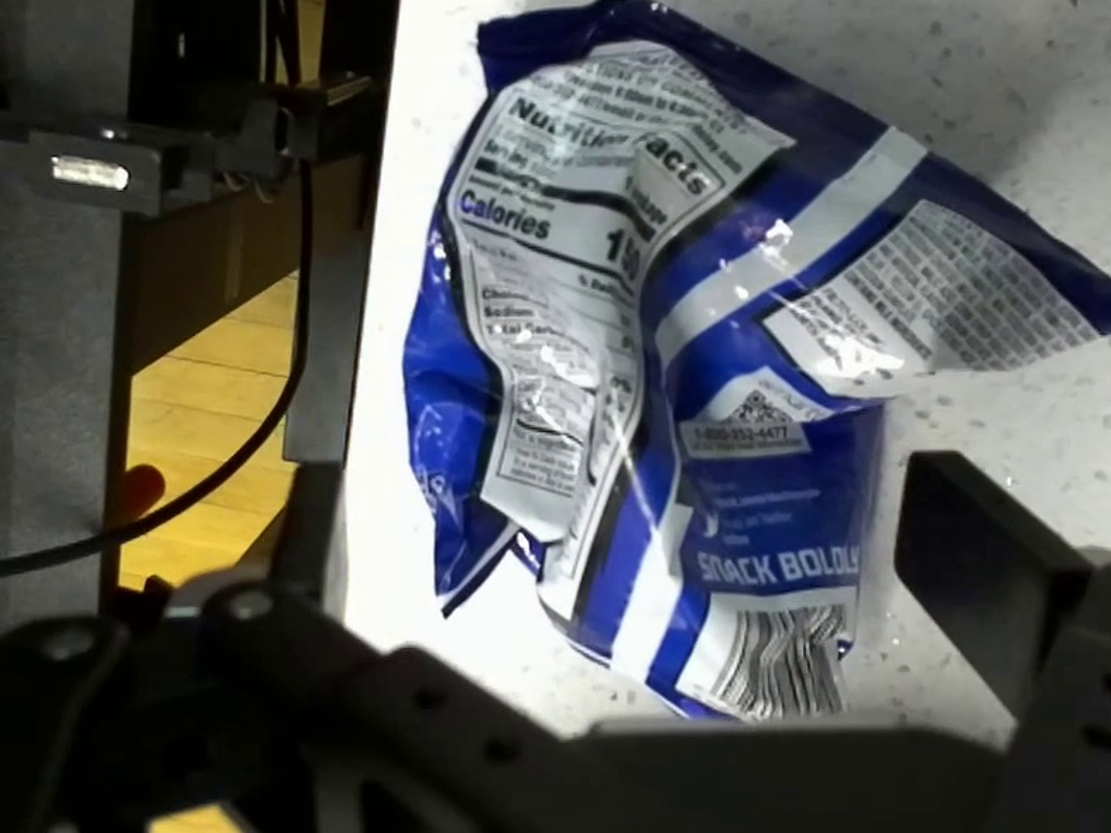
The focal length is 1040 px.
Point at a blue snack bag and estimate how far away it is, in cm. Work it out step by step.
Position in the image: (719, 260)
Edge pixels: (572, 642), (855, 108)
Size in pixels = √((855 − 572)² + (642 − 108)²) = 604 px
Real size ≈ 11.8 cm
Distance = focal length × real size / size in pixels = 1040 × 11.8 / 604 = 20.3 cm
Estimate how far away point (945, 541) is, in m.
0.15
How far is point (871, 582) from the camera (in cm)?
24.7
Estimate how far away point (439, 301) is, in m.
0.21
